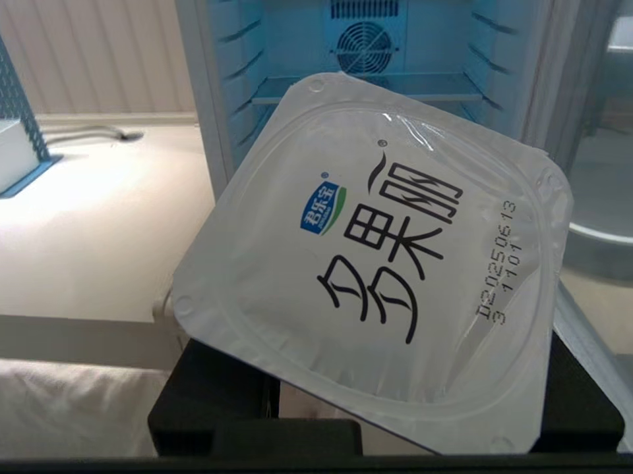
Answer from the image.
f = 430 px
**Question:** I want to know how far the surface at (119, 432) is from the surface at (76, 351). In meters, please.
**Answer:** 0.354

**Question:** What depth does the camera see the surface at (221, 39) at? In meters, please.
**Answer:** 0.467

**Question:** How much distance separates the camera from the surface at (90, 253)? In meters, please.
**Answer:** 0.646

**Question:** I'm trying to figure out how much farther back the surface at (119, 432) is than the surface at (76, 351). Any idea? In meters, please.
**Answer:** 0.262

**Question:** Which one's further back, the surface at (619, 379) or the surface at (130, 81)?
**Answer:** surface at (130, 81)

**Question:** Give the depth of the surface at (53, 255) relative to the camera. In meters, please.
**Answer:** 0.644

**Question:** Based on this photo, what's the distance between the surface at (619, 379) and the surface at (90, 253)? In meters, please.
**Answer:** 0.666

**Question:** Length of the straight line joining the surface at (53, 255) and the surface at (221, 39)? In meters, please.
**Answer:** 0.420

